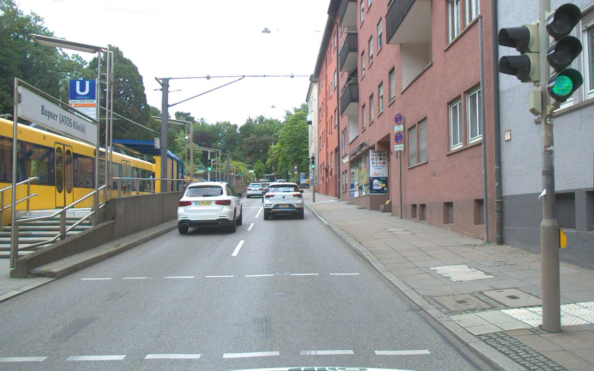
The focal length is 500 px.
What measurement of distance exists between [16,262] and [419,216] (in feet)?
38.9

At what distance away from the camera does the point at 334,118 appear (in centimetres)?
4014

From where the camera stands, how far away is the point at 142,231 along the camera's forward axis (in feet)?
50.8

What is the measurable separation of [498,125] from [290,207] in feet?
37.9

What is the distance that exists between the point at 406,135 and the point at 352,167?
13384 millimetres

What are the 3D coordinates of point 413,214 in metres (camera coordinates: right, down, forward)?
(3.87, 1.05, 17.31)

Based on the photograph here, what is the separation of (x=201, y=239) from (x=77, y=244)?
15.9 feet

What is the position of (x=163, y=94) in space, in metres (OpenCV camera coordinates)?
(-5.52, -3.36, 19.93)

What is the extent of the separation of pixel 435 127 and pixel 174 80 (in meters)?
10.2

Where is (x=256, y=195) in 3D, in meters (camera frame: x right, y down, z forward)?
(-4.56, 1.22, 50.07)

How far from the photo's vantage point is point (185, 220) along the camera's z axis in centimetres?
1500

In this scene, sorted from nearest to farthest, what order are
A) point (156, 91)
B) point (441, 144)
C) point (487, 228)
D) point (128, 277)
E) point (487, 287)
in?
point (487, 287)
point (128, 277)
point (487, 228)
point (441, 144)
point (156, 91)

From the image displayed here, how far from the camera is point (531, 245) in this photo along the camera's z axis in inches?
364

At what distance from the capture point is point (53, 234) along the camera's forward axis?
11.9 m

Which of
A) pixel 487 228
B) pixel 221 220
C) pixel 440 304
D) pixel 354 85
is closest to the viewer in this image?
pixel 440 304

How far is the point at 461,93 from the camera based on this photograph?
12.7 meters

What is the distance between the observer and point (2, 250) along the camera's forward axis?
1090cm

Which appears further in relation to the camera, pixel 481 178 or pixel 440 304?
pixel 481 178

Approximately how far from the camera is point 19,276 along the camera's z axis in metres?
8.37

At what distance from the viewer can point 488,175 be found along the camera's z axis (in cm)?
1081

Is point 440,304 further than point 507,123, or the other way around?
point 507,123

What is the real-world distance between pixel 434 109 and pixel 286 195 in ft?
26.0
